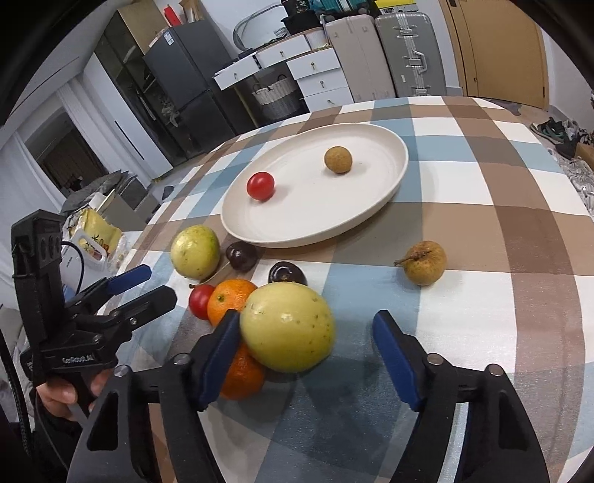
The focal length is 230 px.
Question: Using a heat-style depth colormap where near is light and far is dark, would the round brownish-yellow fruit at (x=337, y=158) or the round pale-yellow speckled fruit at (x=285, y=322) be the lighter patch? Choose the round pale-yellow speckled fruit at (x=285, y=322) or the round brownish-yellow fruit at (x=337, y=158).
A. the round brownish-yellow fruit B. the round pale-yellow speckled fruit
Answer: B

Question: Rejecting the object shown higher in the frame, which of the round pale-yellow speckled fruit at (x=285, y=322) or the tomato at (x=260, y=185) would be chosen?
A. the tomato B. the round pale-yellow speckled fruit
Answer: B

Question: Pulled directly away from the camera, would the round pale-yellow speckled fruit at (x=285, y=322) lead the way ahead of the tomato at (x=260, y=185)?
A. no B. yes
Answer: A

